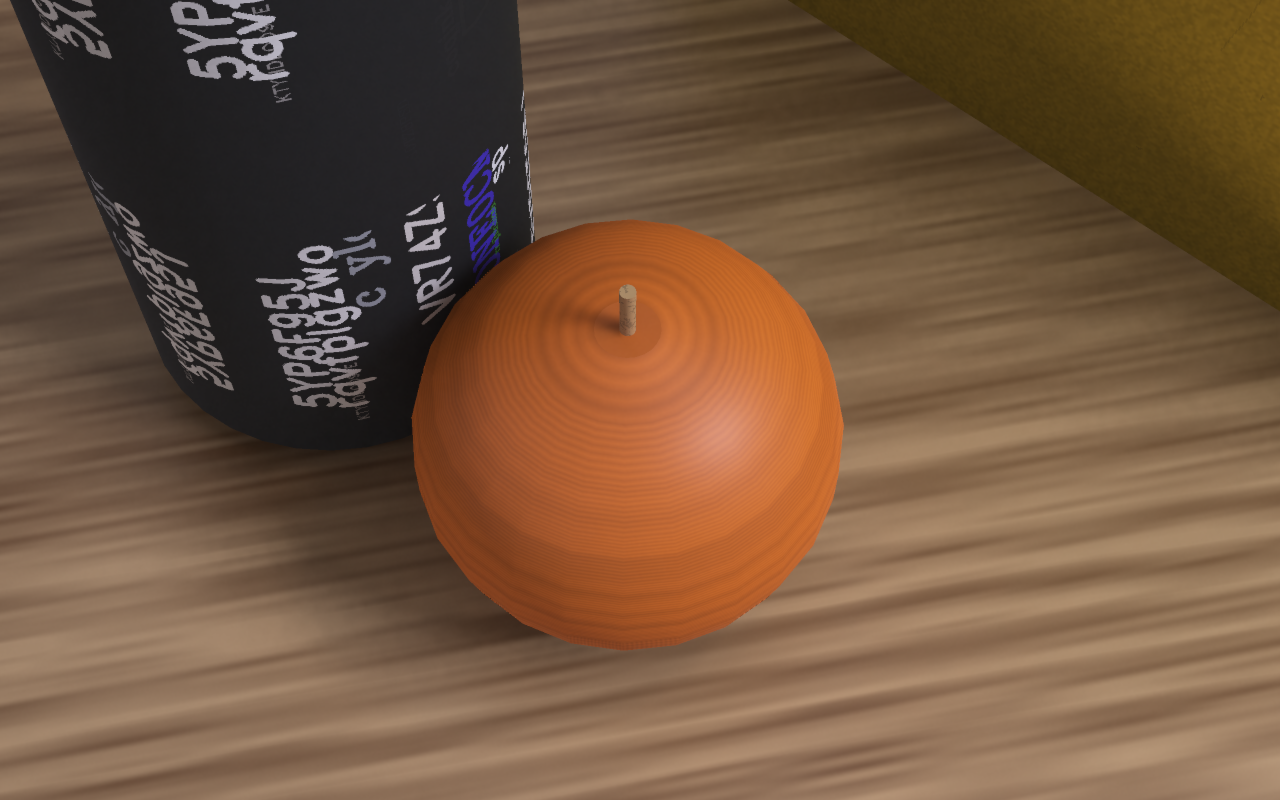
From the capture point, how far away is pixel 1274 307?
35.6cm

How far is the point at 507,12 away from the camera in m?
0.276

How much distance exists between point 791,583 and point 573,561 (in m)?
0.064

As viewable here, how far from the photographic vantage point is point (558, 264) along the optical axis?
28.6cm

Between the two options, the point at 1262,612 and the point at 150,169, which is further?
the point at 1262,612

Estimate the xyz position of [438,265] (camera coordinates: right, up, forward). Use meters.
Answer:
(-0.033, 0.022, 0.297)

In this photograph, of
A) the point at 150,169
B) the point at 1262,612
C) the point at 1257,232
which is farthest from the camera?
the point at 1257,232

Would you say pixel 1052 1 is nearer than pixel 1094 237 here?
Yes

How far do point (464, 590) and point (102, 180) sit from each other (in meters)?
0.096

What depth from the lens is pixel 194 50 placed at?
238 mm

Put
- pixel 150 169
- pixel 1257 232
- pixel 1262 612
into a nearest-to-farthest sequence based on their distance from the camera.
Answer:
pixel 150 169 → pixel 1262 612 → pixel 1257 232

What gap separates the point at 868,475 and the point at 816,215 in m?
0.059

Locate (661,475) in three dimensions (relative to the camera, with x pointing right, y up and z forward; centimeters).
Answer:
(0.3, -1.1, 27.0)

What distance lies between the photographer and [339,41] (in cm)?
24.3

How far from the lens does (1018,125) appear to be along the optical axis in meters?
0.371

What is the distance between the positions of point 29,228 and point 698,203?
13.3 cm

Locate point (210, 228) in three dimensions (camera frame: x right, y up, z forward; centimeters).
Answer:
(-6.4, 2.6, 27.4)

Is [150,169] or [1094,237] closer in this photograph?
[150,169]

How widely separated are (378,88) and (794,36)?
0.156 meters

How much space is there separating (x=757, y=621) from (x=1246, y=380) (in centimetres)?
10.7

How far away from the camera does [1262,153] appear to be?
33.0 centimetres

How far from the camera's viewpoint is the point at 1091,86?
34.9 cm

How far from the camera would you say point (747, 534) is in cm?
27.8
